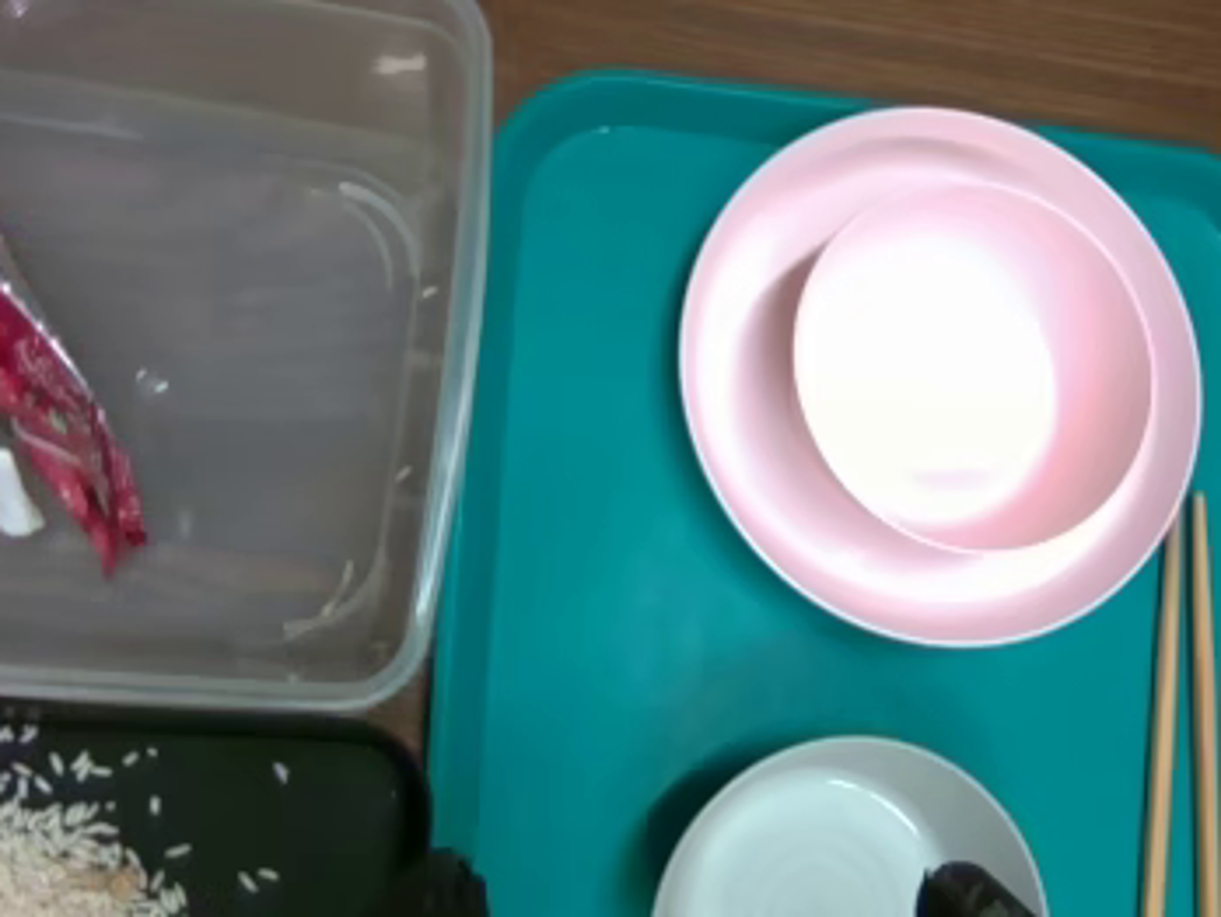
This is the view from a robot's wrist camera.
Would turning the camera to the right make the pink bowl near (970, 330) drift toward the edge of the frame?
no

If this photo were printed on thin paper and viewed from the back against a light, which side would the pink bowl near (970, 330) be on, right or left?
left

